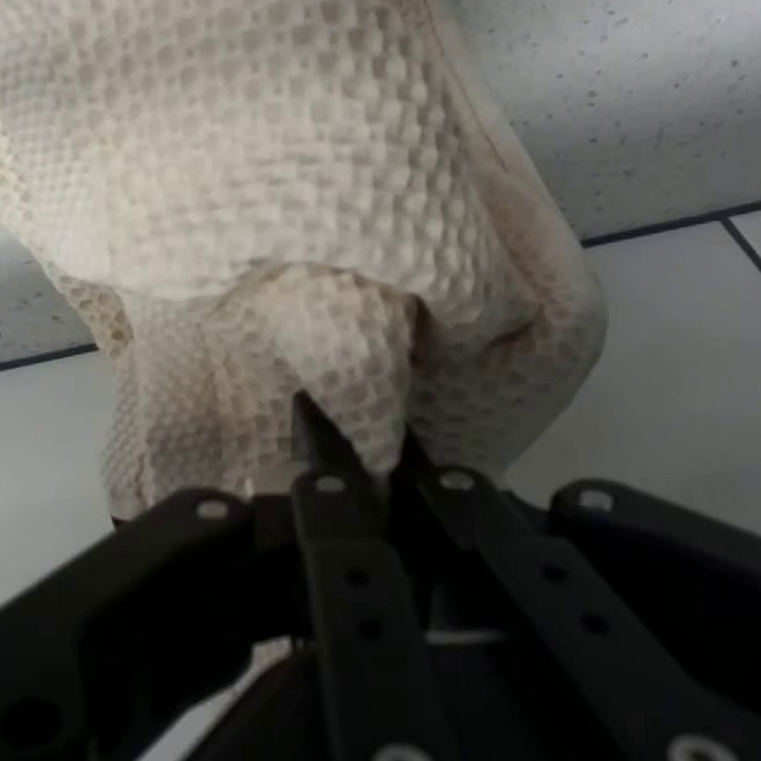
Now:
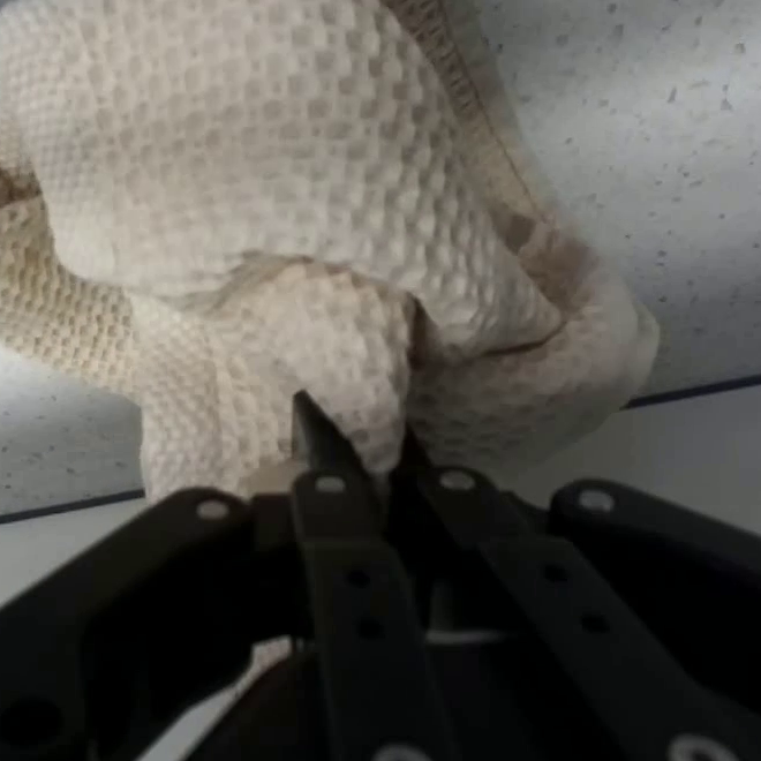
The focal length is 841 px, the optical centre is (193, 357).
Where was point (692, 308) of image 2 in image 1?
[621, 150]
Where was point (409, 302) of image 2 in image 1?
moved
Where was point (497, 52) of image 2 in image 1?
out of view
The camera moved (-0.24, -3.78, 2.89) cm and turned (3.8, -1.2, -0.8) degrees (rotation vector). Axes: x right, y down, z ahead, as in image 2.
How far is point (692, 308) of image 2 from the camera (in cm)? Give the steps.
In image 1: (621, 150)
Lens distortion: small
Without the rotation = (621, 150) rotated by (-3.8, 1.2, 0.8) degrees = (640, 212)
Parallax in y = 212 - 308 = -96 px
Pixels from centre = 212 - 357 = -145 px
Depth = (focal length * move down - pixels from centre * move ahead) / parallax = (841 * (-3.78) - (-145) * 2.89) / (-96) = (-3178.98 - (-419.05)) / (-96) = -2759.93 / (-96) = 28.7 cm
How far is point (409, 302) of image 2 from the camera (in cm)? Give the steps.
In image 1: it moved, so can't triangulate
Depth by eye ~ 14.8 cm
